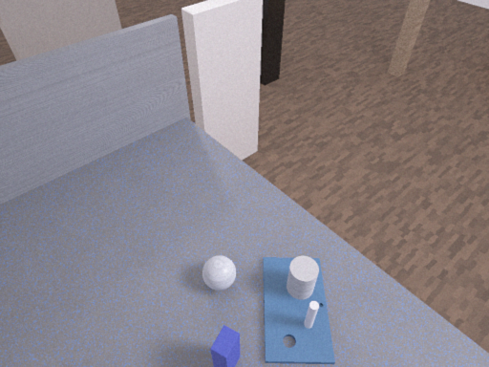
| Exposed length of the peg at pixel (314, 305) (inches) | 2.6 inches |
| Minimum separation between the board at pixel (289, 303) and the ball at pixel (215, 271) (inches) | 2.0 inches |
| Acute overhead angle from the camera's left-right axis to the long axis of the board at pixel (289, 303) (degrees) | 89° |
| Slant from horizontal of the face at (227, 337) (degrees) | 0° |
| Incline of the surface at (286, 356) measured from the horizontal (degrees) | 1° |
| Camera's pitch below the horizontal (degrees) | 46° |
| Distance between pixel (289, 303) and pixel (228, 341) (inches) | 6.1 inches |
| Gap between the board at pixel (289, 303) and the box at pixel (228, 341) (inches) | 1.5 inches |
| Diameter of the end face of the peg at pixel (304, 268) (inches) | 1.8 inches |
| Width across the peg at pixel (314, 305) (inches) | 0.5 inches |
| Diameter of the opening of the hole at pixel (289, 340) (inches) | 0.8 inches |
